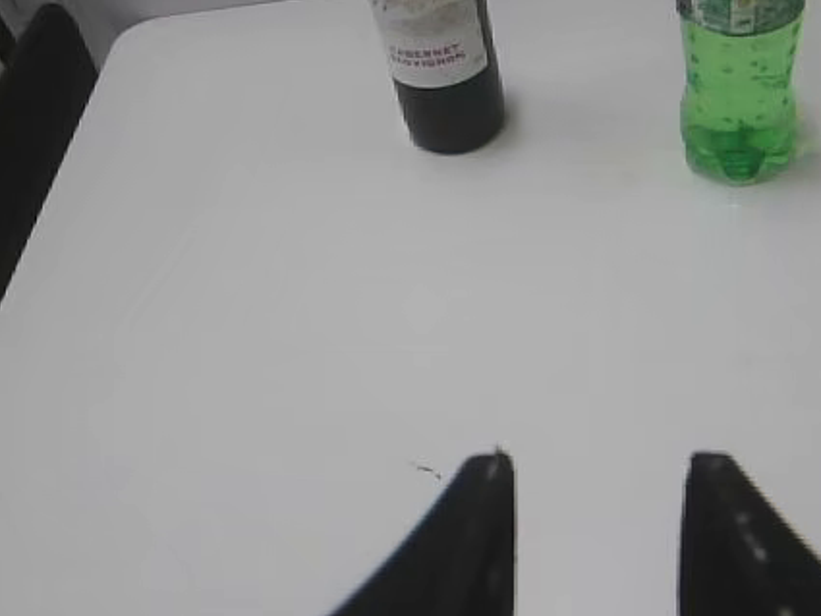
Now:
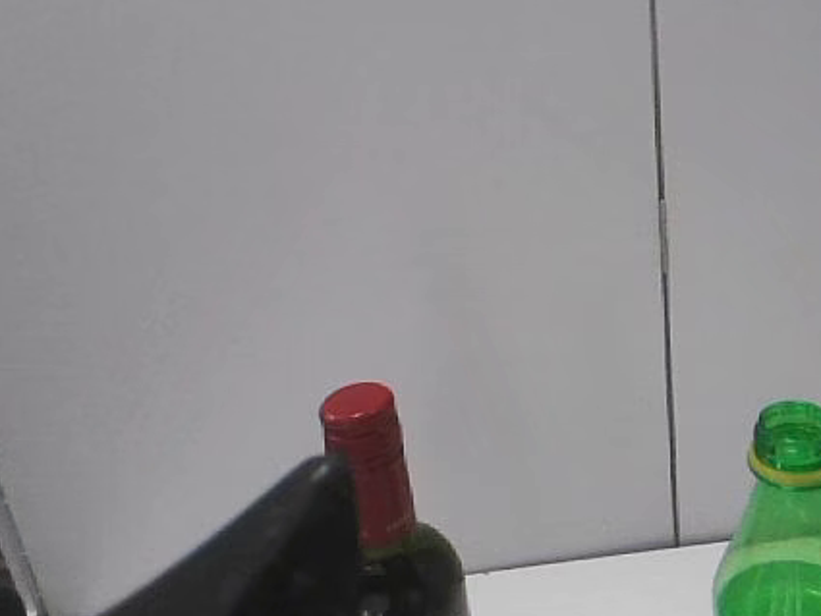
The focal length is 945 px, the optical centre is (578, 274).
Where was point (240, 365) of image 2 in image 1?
out of view
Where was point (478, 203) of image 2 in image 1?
out of view
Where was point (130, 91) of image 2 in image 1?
out of view
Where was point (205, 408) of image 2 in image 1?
out of view
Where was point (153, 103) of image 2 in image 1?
out of view
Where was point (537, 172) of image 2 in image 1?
out of view
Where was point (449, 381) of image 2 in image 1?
out of view
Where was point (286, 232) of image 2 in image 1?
out of view
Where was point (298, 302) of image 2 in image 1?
out of view
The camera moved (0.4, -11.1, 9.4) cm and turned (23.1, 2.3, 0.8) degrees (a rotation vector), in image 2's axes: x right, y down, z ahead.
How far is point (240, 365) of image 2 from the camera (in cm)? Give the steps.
In image 1: out of view, so can't triangulate
Depth by eye ≈ 57.4 cm
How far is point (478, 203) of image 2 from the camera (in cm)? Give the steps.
In image 1: out of view, so can't triangulate
Depth by eye ≈ 54.9 cm
